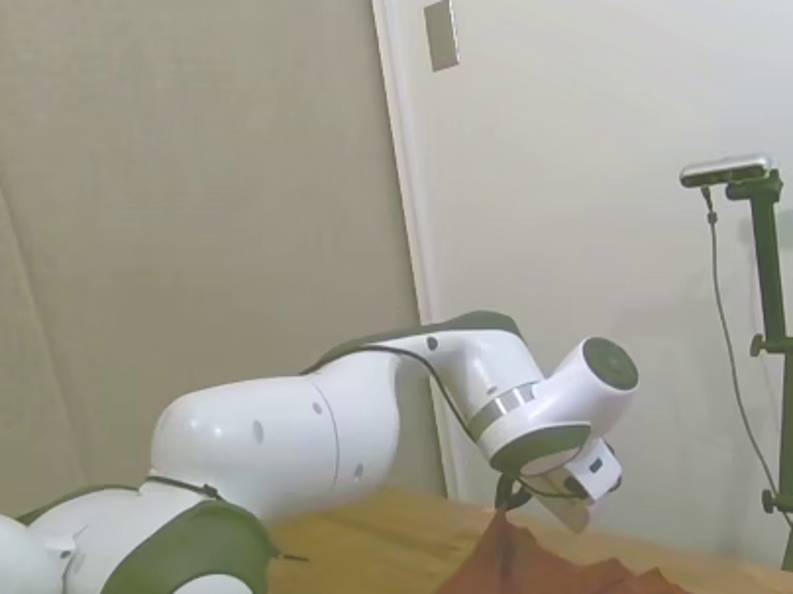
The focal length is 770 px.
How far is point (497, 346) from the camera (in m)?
0.782
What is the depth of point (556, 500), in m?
0.935
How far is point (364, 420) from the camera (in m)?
0.574
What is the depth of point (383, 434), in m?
0.585
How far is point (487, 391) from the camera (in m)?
0.763
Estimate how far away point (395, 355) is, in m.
0.681
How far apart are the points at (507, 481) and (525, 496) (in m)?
0.030
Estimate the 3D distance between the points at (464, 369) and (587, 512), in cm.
24.6
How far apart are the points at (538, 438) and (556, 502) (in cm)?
21.6
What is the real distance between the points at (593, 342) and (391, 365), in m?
0.228
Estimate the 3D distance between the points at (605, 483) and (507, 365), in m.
0.206
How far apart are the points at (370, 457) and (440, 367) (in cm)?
21.9
